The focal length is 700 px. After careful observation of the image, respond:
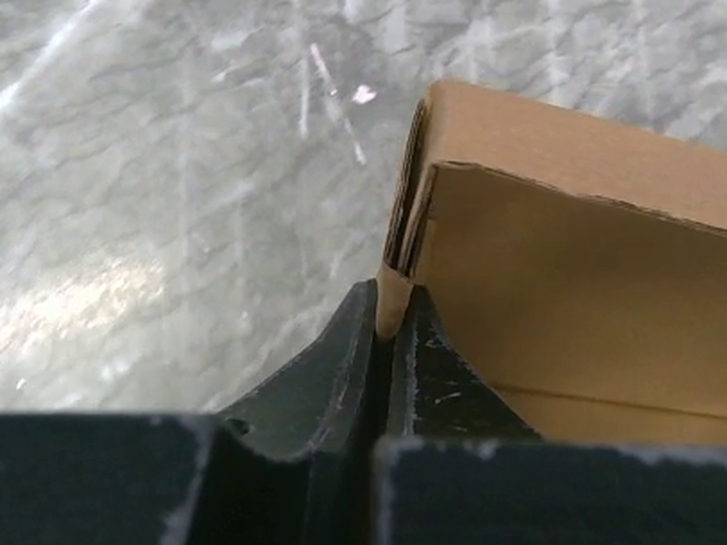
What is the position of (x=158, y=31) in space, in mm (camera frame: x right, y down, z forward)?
(-59, -70, 204)

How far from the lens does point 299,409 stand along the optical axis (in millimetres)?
84

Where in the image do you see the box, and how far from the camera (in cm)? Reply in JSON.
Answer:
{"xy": [658, 303], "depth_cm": 17.1}

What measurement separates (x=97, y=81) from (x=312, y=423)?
0.513ft

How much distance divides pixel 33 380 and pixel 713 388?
7.31 inches

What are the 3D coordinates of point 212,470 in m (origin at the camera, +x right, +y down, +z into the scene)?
(-0.008, 0.010, 0.039)

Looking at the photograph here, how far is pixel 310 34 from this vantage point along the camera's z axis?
212mm

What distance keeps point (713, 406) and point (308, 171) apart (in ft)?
0.453

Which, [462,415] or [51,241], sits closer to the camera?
[462,415]

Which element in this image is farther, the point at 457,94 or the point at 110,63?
the point at 110,63

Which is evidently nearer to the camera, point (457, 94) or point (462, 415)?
point (462, 415)

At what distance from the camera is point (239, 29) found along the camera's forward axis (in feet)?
0.682

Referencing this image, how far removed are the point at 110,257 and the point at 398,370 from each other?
0.125 m

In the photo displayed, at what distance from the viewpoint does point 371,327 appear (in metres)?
0.116

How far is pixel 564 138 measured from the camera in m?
0.121

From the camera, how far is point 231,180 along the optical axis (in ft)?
0.669

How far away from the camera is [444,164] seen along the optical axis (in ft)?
0.341

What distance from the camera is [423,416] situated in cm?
8.0
